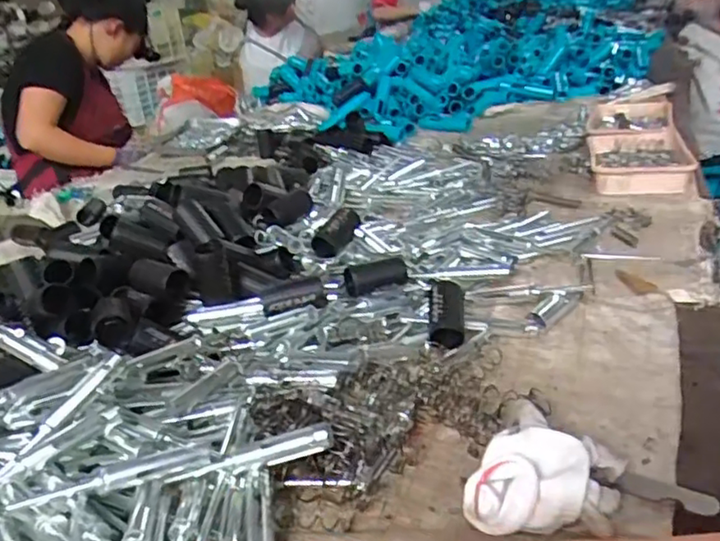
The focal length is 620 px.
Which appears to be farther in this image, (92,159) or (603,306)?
(92,159)

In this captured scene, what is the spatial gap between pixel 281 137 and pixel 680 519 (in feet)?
3.687

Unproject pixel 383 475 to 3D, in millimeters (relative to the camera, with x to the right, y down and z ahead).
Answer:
(18, 154, 471)

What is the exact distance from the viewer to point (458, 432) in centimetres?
49.7

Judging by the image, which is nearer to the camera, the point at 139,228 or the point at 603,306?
the point at 603,306

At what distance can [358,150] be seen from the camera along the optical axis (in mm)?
1170

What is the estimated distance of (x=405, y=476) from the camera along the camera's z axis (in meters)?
0.471

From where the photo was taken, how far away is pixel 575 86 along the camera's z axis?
56.88 inches

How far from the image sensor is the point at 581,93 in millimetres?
1409

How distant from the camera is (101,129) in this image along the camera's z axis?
1839 mm

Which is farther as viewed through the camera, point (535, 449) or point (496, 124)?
point (496, 124)

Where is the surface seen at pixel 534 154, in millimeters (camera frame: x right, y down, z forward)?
(306, -203, 1098)

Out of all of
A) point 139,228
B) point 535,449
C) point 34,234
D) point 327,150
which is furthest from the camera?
point 327,150

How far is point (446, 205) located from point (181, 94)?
2.019 m

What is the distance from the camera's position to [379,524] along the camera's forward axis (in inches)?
16.98

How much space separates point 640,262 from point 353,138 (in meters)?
0.625

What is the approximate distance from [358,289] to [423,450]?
196 millimetres

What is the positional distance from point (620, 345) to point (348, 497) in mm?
298

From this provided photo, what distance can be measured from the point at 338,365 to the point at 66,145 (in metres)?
1.420

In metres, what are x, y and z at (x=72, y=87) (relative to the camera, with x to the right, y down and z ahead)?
(-0.798, -0.507, 1.735)

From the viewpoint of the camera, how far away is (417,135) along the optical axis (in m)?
1.344

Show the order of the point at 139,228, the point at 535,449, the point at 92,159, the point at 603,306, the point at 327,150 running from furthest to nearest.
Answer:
the point at 92,159 → the point at 327,150 → the point at 139,228 → the point at 603,306 → the point at 535,449

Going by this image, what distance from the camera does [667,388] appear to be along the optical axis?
51.9 cm
